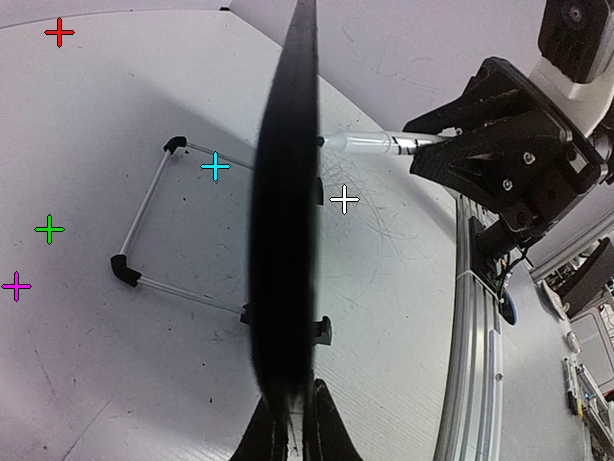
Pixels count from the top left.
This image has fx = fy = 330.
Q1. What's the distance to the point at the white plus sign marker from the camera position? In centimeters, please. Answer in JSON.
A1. {"estimate_cm": 42.1}

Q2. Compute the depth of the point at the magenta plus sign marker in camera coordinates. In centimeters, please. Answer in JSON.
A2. {"estimate_cm": 15.4}

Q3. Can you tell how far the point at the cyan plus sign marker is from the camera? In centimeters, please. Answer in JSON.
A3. {"estimate_cm": 32.4}

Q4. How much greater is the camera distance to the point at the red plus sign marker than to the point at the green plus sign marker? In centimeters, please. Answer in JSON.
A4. {"estimate_cm": 12.2}

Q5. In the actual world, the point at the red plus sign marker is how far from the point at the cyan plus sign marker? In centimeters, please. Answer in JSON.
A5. {"estimate_cm": 31.8}

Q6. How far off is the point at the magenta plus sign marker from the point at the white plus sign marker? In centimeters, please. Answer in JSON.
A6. {"estimate_cm": 36.8}

